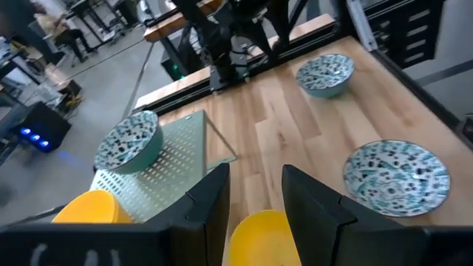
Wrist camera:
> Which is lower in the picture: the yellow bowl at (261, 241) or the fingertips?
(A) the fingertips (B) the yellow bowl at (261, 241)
(B)
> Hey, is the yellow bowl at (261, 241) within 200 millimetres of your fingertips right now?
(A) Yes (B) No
(B)
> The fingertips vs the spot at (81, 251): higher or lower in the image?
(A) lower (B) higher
(B)
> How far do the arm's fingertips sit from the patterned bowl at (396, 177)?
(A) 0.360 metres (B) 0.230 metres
(A)
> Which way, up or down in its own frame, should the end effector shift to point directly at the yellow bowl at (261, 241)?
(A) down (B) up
(A)
